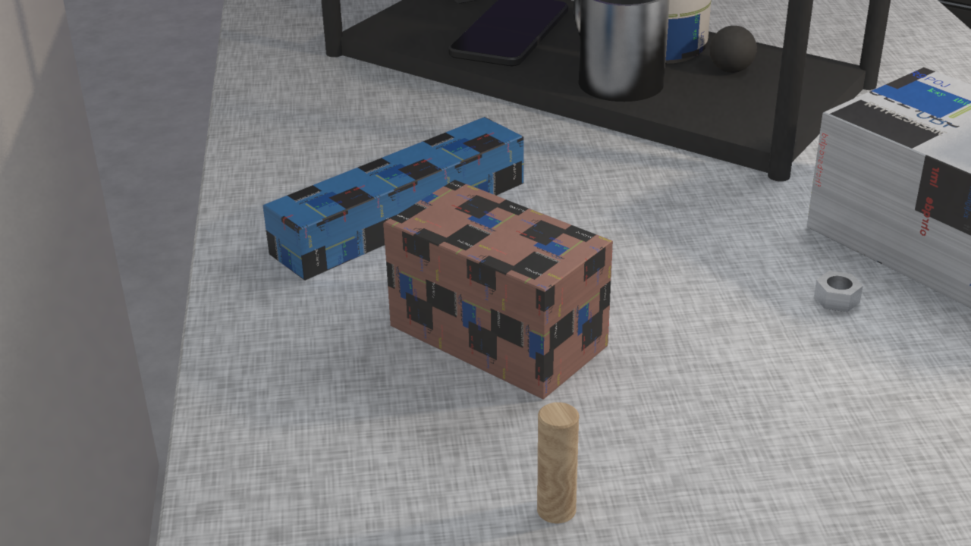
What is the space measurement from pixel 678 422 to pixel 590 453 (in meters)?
0.059

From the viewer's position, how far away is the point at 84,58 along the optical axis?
3.239m

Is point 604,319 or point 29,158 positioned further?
point 29,158

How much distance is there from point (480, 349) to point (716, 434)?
15.0 centimetres

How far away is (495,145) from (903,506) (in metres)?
0.404

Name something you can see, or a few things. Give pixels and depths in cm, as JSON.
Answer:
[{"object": "cylinder", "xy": [557, 462], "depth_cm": 65.2}, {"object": "nut", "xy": [838, 291], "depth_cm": 82.9}]

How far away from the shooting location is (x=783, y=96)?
3.088ft

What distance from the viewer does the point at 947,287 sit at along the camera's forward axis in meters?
0.842

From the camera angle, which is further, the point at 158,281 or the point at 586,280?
the point at 158,281

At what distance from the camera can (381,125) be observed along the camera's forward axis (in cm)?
106.8

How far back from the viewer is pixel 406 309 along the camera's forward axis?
808mm

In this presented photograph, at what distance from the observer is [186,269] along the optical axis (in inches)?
94.89

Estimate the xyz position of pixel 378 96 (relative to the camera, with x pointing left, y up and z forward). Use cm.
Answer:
(9.3, 15.3, 111.4)

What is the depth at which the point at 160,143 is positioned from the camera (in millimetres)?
2840

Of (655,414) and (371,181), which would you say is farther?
(371,181)

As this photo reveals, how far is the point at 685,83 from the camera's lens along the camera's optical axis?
108.7 centimetres

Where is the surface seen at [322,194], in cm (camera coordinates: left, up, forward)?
(11.3, 5.4, 88.9)

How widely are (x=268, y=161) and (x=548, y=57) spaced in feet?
0.909
